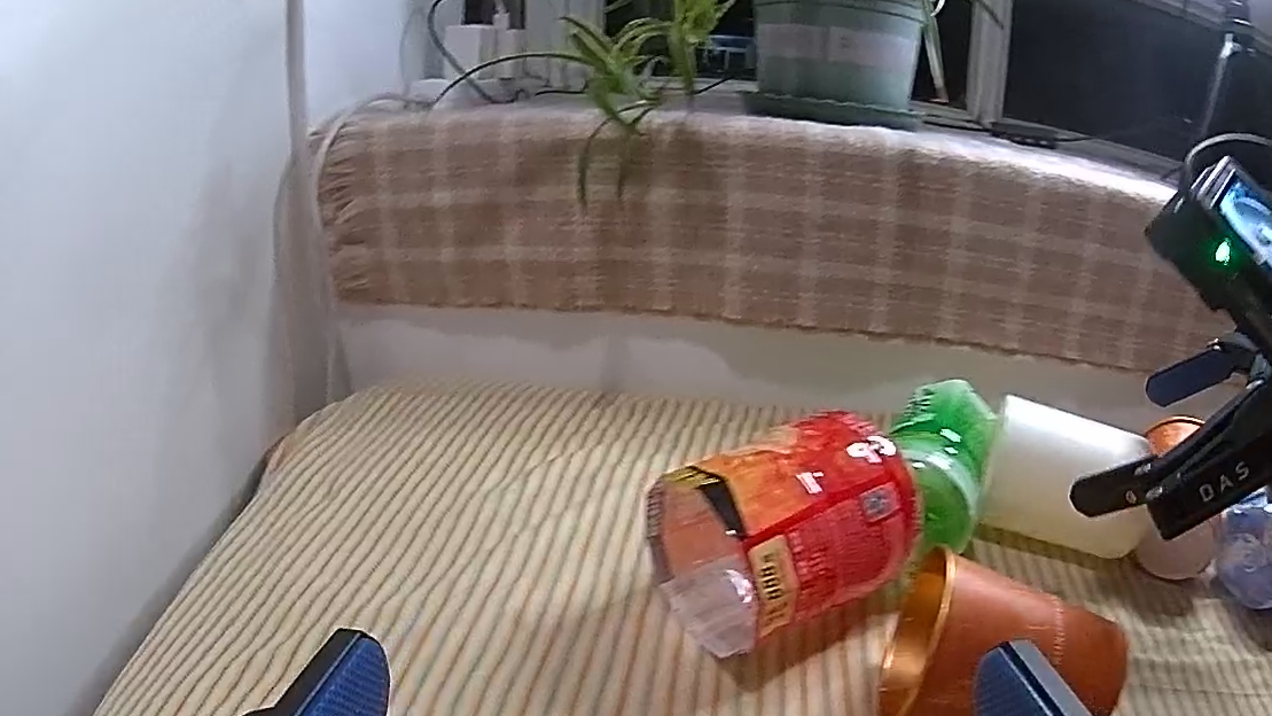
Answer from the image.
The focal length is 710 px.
Relative to the red cup, does the potted plant belong to the background or the foreground of the shot?
[A] the background
[B] the foreground
Answer: A
Relative to the red cup, does the potted plant belong to the foreground or the background of the shot?
[A] the background
[B] the foreground
Answer: A
